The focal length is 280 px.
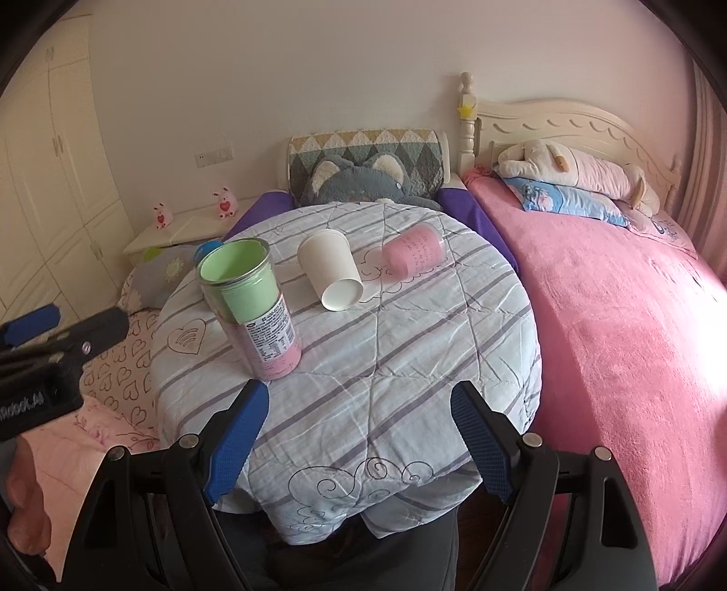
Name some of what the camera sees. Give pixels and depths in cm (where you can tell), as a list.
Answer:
- striped quilted cloth (409, 346): 29.1 cm
- pink bed (627, 318)
- pink cup (411, 251): 34.4 cm
- white paper cup (331, 274): 31.9 cm

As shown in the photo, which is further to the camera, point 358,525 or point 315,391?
point 358,525

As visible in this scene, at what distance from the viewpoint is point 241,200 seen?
1380mm

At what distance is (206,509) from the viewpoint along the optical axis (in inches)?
1.90

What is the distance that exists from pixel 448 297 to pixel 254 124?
136.2cm

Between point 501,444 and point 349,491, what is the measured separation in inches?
7.08

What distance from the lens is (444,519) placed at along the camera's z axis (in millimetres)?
291

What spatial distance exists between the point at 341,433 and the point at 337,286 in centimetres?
16.2

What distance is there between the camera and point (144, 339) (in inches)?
36.70

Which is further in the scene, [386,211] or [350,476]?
[386,211]

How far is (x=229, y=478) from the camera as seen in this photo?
0.072m

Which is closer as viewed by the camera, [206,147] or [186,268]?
[186,268]

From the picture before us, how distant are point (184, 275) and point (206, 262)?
1.015 metres

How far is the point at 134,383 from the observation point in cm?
77.3

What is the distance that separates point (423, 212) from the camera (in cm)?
52.5

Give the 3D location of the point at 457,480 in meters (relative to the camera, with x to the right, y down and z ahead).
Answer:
(0.106, 0.178, 0.245)

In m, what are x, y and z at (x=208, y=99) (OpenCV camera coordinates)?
(-0.783, -1.112, 0.994)

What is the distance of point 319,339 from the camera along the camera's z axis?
313mm
